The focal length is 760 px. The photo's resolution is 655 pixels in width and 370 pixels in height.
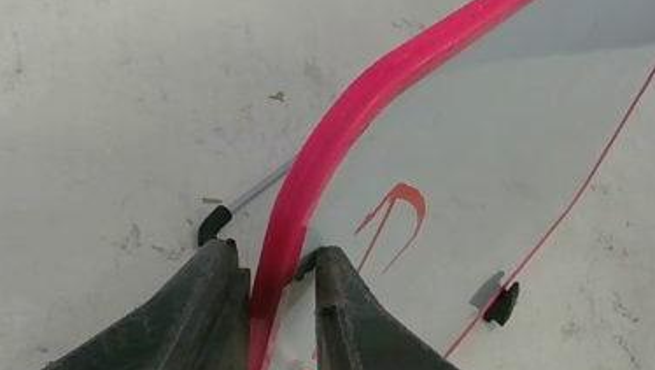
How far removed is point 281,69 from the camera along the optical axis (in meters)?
0.495

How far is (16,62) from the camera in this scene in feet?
1.281

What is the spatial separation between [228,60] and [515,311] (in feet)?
0.863

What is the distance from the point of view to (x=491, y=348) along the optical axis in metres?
0.511

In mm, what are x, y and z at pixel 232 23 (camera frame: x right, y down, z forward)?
(-62, -104, 486)

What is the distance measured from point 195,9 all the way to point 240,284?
0.373 meters

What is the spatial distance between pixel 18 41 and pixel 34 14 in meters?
0.020

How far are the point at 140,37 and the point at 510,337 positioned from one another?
313mm

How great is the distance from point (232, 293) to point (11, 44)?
324 millimetres

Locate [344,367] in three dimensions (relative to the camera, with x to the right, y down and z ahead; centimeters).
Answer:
(0.2, 2.1, 8.7)

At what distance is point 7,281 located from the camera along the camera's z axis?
34.9 cm

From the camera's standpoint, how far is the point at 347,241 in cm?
16.6

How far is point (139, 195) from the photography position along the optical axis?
0.403m

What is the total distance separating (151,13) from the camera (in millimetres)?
452

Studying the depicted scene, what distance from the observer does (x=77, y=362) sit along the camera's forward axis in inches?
3.40

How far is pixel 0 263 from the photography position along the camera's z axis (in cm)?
35.0

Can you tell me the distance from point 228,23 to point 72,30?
0.105 meters

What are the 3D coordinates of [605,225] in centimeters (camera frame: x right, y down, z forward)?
(23.0, 3.3, 63.5)
